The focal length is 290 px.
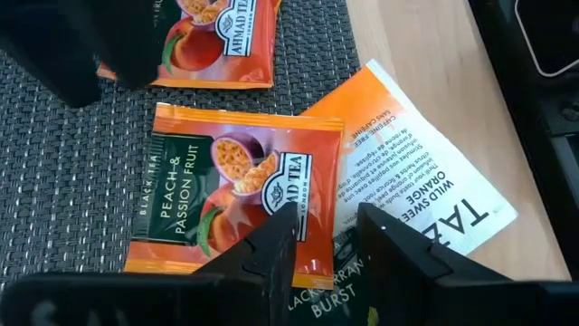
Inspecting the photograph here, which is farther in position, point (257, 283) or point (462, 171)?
point (462, 171)

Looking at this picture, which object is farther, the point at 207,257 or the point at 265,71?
the point at 265,71

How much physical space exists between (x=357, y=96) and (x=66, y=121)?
127 millimetres

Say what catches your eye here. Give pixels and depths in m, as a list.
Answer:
- dark grey woven placemat (63,191): 0.117 m
- Wild Sweet Orange sachet (421,185): 0.120 m

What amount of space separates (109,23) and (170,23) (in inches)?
2.41

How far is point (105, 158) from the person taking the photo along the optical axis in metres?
0.121

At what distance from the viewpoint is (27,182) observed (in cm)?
11.7

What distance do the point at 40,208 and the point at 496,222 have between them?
0.183m

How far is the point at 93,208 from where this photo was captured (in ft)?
0.377

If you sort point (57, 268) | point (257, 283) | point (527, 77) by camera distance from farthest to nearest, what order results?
point (527, 77) > point (57, 268) > point (257, 283)

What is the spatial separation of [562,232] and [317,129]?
109mm

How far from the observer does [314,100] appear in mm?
129

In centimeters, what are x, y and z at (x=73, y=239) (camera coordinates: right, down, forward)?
(-8.4, 2.8, 11.2)

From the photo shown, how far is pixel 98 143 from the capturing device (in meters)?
0.122

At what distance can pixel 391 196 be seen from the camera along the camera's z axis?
0.386ft

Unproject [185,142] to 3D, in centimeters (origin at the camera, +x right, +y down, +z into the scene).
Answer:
(-4.4, -1.0, 12.1)

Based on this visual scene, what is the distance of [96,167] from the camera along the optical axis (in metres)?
0.119

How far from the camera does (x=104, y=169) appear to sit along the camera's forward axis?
4.70 inches
